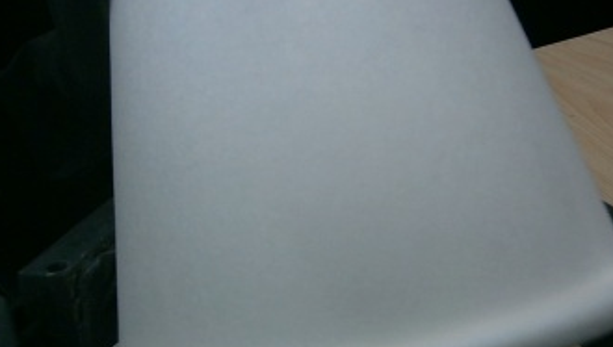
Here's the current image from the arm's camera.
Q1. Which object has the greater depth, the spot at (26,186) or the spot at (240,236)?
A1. the spot at (26,186)

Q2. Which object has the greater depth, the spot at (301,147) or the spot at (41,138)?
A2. the spot at (41,138)

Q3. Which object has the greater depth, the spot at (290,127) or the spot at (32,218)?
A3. the spot at (32,218)

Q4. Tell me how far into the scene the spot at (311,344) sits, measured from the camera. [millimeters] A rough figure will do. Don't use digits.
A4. fifty-two millimetres

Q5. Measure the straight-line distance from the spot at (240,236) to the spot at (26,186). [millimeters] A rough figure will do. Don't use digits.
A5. two hundred eighty-three millimetres

